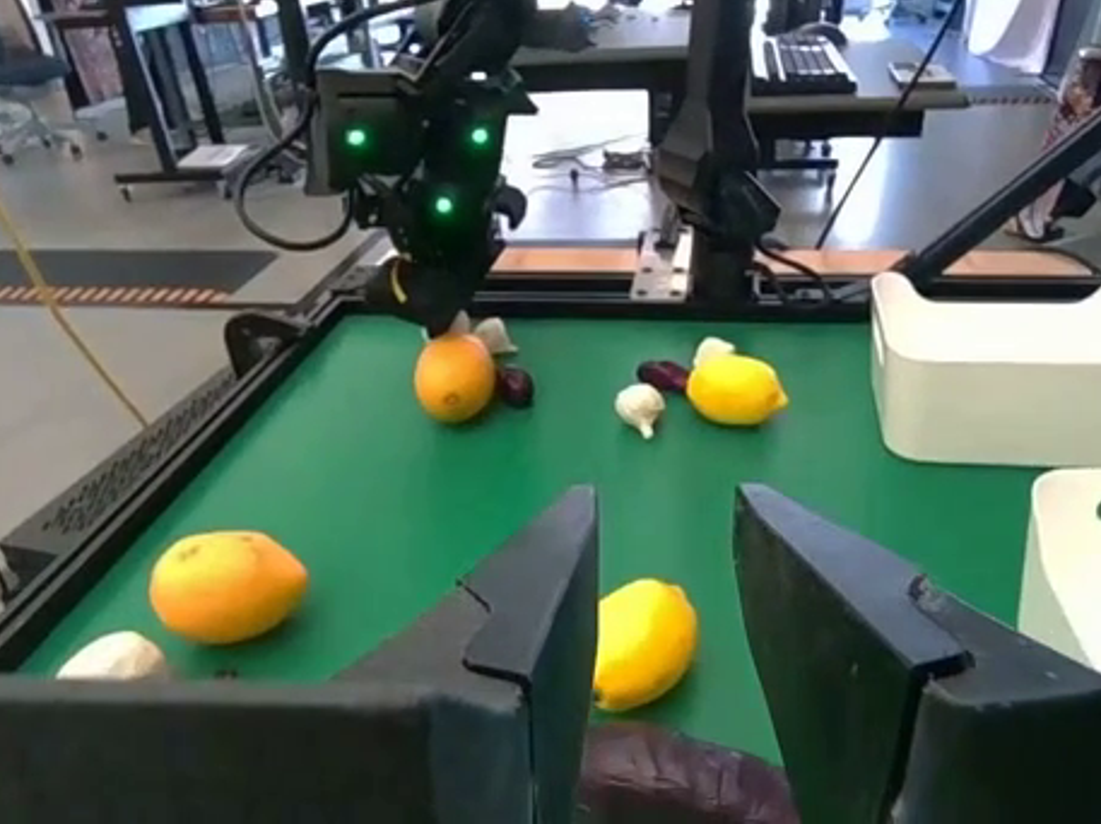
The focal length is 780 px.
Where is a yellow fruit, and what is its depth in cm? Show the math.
Pixel: (646, 639)
Opposite edges: (642, 704), (651, 579)
Size in pixels = √((651 - 642)² + (704 - 579)²) = 125 px
Actual size ≈ 5.6 cm
Depth = focal length · actual size / size in pixels = 780 · 5.6 / 125 = 34.9 cm
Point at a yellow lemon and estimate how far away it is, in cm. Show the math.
Pixel: (738, 393)
Opposite edges: (687, 390), (784, 390)
Size in pixels = 784 - 687 = 97 px
Actual size ≈ 6.7 cm
Depth = focal length · actual size / size in pixels = 780 · 6.7 / 97 = 53.9 cm
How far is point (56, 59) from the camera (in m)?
4.89
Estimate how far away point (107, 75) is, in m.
5.11
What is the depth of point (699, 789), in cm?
29.6
